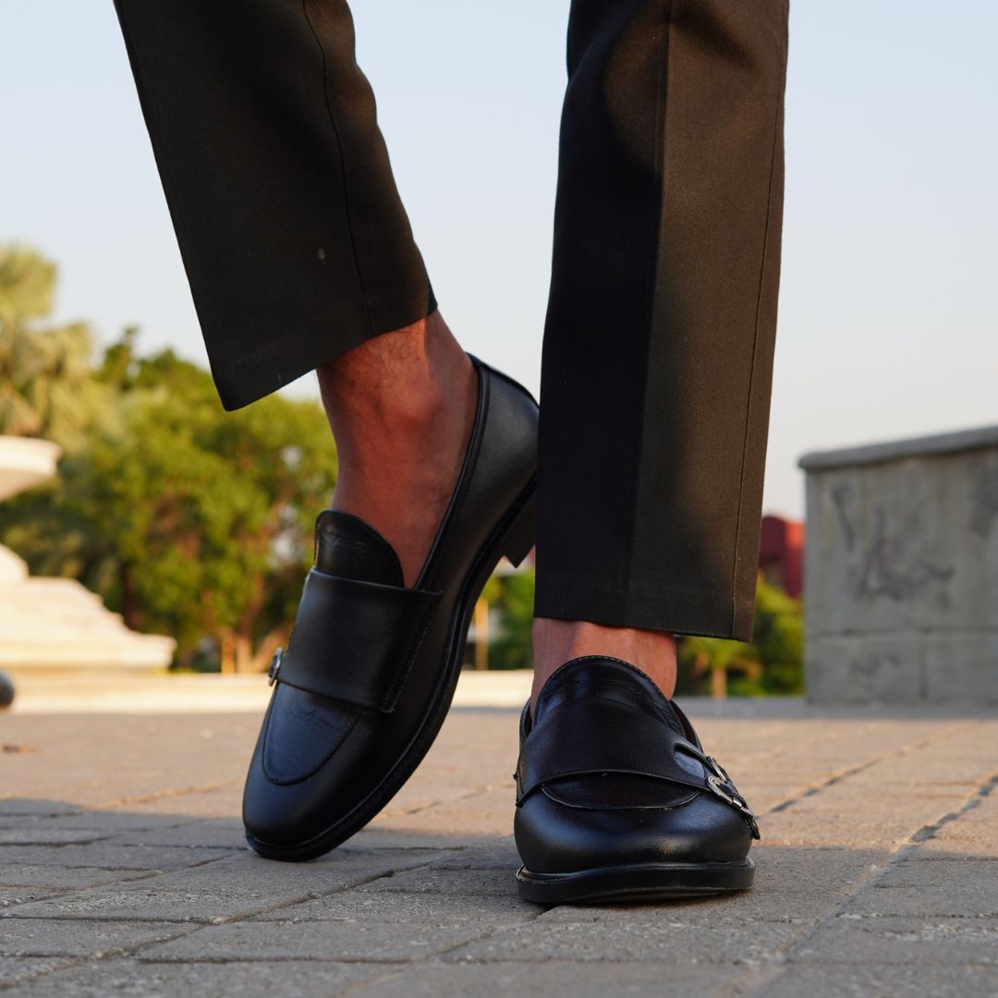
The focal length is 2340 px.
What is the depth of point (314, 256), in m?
1.061
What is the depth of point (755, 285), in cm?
103.0
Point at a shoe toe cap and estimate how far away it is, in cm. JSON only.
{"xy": [627, 832], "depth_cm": 93.5}
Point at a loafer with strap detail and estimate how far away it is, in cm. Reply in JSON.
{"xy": [386, 641], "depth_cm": 112.0}
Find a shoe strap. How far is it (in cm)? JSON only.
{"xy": [615, 750], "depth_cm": 96.4}
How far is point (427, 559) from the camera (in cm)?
113.8
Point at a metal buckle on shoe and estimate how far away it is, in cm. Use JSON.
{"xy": [733, 798], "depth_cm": 97.0}
